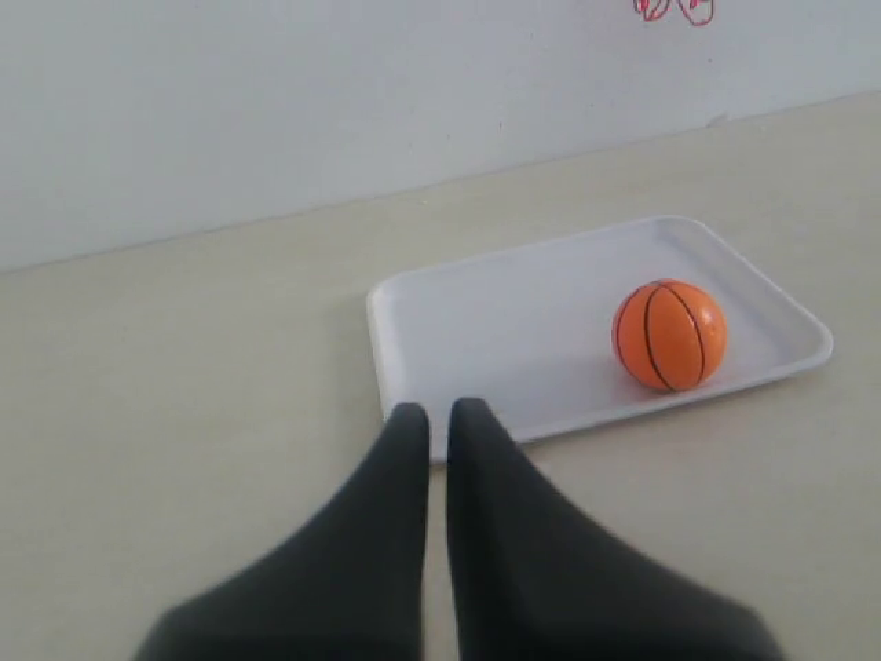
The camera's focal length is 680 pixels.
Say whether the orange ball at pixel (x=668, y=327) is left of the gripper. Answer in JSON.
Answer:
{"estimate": false}
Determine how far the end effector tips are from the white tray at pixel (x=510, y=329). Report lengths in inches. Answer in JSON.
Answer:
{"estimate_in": 13.7}
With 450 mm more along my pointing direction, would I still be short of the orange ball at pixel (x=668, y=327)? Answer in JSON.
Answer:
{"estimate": false}
